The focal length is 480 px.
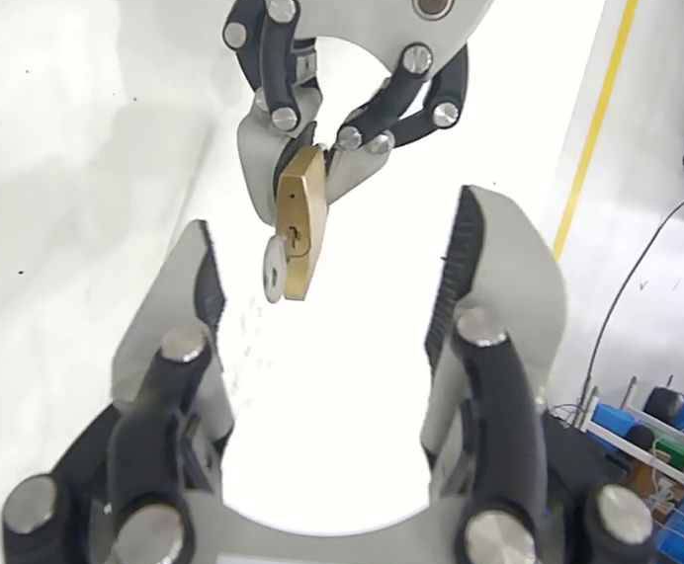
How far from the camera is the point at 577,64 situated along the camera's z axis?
0.460 meters

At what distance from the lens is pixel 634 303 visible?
310.2cm

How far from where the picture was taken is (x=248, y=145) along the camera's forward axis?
15.3 cm

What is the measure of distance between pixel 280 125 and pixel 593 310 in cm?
296.3

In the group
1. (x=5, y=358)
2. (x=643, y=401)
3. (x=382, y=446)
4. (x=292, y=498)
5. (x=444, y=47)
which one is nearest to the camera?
(x=444, y=47)

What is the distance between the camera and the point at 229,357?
0.328 m

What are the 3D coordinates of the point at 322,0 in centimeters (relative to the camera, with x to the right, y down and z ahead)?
(-0.5, -8.5, 13.2)

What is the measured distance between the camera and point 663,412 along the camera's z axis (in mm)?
4021

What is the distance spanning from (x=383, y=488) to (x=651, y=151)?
9.110 ft

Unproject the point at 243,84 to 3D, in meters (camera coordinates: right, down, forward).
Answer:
(-0.057, -0.118, 0.267)

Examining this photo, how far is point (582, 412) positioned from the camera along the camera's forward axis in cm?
301.8

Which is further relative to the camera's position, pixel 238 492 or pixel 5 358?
pixel 238 492

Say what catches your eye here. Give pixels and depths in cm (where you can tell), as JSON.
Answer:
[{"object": "key", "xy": [275, 266]}, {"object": "lock", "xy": [304, 220], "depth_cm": 14.6}]

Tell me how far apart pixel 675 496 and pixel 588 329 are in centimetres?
120.0

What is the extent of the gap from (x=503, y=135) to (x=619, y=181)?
7.805ft

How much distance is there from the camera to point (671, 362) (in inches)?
164.31

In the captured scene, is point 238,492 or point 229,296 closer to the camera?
point 229,296

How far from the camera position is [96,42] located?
21.4cm
